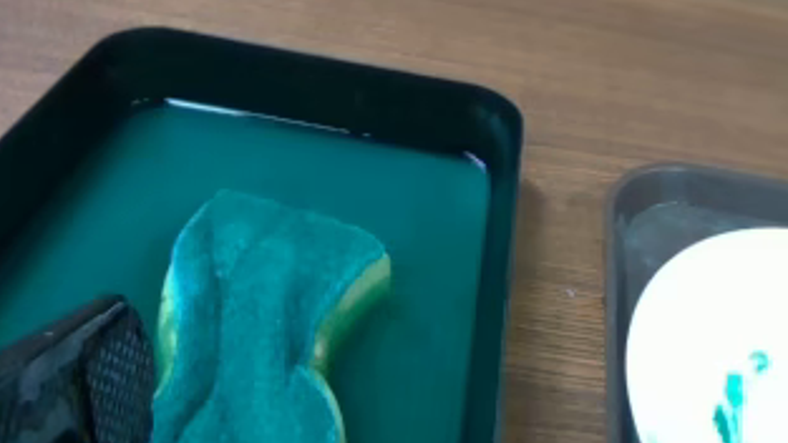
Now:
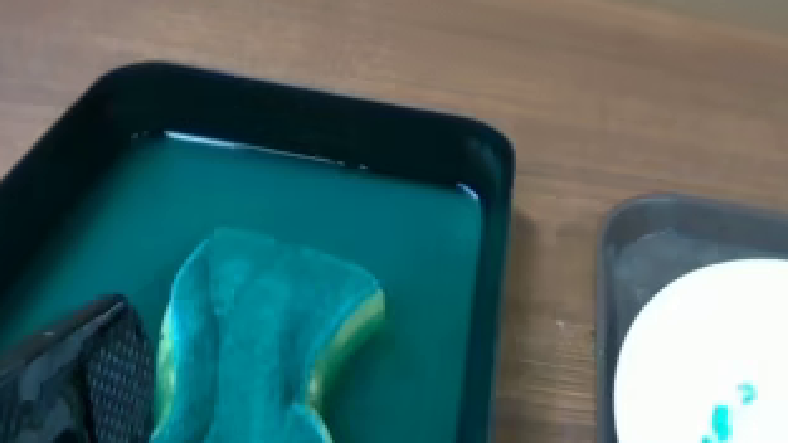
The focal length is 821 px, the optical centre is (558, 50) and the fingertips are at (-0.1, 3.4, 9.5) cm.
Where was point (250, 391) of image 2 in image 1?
[253, 352]
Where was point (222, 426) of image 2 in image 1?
[225, 387]
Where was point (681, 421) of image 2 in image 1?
[693, 389]
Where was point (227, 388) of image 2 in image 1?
[230, 350]
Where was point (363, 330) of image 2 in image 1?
[369, 295]
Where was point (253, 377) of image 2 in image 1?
[257, 338]
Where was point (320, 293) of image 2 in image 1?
[325, 257]
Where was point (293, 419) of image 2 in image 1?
[297, 381]
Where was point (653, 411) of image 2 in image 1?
[665, 379]
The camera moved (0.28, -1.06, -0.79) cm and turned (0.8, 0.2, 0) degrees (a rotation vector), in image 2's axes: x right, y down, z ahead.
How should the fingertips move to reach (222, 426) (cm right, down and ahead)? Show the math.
In image 1: (225, 387)
Lens distortion: small
With the camera's turn undone = (225, 387) rotated by (-0.8, -0.2, 0) degrees = (220, 401)
Parallax in y = 401 - 426 = -25 px
Pixels from centre = 401 - 50 = 351 px
Depth = (focal length * move down - pixels from centre * move ahead) / parallax = (821 * (-1.06) - 351 * (-0.79)) / (-25) = (-870.26 - (-277.29)) / (-25) = -592.97 / (-25) = 23.7 cm
Right of the camera: about -9.8 cm
Down from the camera: about 11.0 cm
Offset = (right, down, depth) - fingertips = (-9.8, 11.0, 23.7) - (-0.1, 3.4, 9.5) = (-9.7, 7.6, 14.2) cm
Would the fingertips close on that exact spot? no
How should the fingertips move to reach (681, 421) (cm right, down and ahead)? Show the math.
In image 1: (693, 389)
Lens distortion: small
With the camera's turn undone = (693, 389) rotated by (-0.8, -0.2, 0) degrees = (691, 402)
Parallax in y = 402 - 421 = -19 px
Pixels from centre = 402 - 50 = 352 px
Depth = (focal length * move down - pixels from centre * move ahead) / parallax = (821 * (-1.06) - 352 * (-0.79)) / (-19) = (-870.26 - (-278.08)) / (-19) = -592.18 / (-19) = 31.2 cm
Right of the camera = (x - centre x) * depth / focal length = (681 - 558) * 31.2 / 821 = 4.7 cm
Down from the camera = (y - centre y) * depth / focal length = (421 - 50) * 31.2 / 821 = 14.1 cm
Offset = (right, down, depth) - fingertips = (4.7, 14.1, 31.2) - (-0.1, 3.4, 9.5) = (4.8, 10.7, 21.7) cm
Would the fingertips close on that exact spot? no
